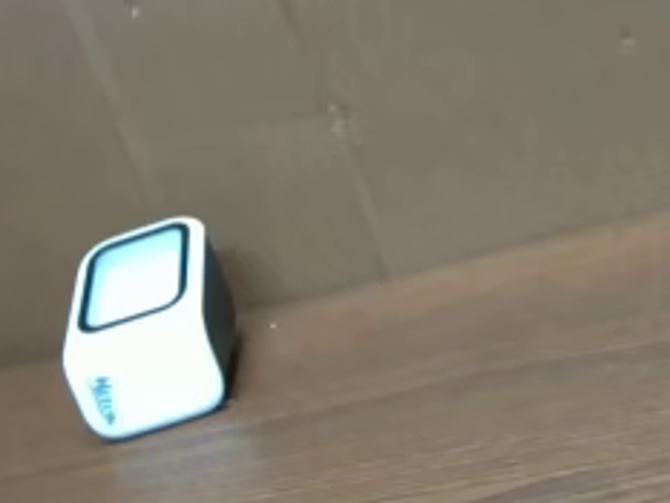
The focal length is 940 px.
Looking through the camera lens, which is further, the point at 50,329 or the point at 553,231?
the point at 50,329

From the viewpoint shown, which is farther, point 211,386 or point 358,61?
point 358,61

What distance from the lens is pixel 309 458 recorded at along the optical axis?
48.0 centimetres

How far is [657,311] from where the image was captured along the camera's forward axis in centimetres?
48.8

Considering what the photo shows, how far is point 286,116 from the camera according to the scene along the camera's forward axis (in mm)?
628

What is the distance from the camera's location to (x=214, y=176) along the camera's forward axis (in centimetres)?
66.0

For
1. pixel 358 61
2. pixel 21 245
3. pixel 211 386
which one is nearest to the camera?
pixel 211 386

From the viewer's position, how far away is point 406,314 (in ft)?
1.949

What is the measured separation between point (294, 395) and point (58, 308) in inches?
10.77

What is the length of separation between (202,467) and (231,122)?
240 millimetres

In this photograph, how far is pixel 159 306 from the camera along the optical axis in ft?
1.858

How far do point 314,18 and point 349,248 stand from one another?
0.159 m

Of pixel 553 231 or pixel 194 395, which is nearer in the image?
pixel 194 395

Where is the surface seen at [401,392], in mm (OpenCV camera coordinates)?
(37, 77, 508)

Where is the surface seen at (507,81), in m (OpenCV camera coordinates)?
(0.109, -0.106, 0.584)

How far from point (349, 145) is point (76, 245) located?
0.228m

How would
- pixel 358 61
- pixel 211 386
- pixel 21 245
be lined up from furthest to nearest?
pixel 21 245, pixel 358 61, pixel 211 386

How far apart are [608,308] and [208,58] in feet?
0.995

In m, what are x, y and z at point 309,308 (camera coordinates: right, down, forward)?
(-0.017, 0.041, 0.659)

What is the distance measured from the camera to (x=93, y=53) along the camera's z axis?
0.641m

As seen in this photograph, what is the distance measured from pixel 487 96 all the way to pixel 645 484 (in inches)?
11.63

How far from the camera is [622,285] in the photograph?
20.79 inches

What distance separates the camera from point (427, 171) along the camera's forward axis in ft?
2.041
